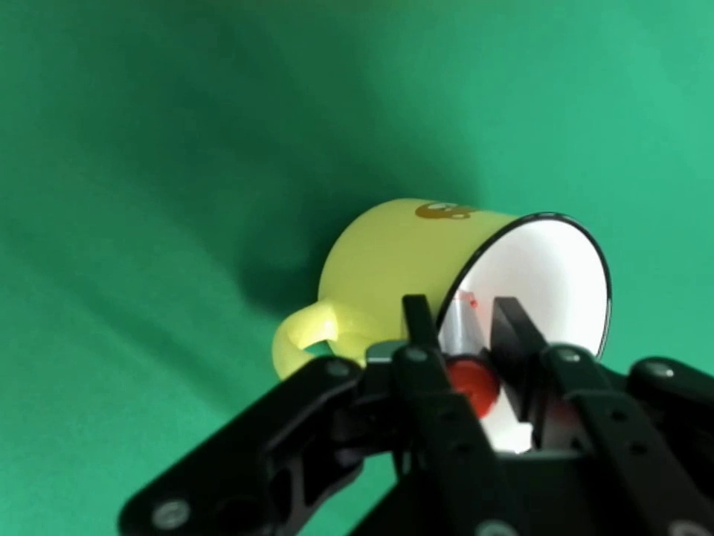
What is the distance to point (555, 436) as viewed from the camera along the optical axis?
11.4 centimetres

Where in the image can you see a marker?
(474, 385)

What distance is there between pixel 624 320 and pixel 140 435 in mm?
308

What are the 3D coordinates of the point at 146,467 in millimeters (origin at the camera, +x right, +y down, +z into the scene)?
(-85, 81, 221)

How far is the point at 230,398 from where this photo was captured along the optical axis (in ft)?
0.764

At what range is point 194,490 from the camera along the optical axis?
8.6 cm

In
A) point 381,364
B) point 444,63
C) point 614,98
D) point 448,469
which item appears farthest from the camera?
point 614,98

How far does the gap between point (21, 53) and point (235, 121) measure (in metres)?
0.070

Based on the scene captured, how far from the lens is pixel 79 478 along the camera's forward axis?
0.208m

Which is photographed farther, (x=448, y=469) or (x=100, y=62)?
(x=100, y=62)

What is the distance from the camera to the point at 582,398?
0.103 meters

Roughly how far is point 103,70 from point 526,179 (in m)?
0.208

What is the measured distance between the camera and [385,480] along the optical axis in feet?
0.945

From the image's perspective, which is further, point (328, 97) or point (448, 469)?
point (328, 97)

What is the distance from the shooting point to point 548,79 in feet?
0.940

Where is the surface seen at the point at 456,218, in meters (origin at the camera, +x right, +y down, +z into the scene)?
(0.036, -0.018, 0.198)

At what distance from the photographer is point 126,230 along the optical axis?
198 millimetres
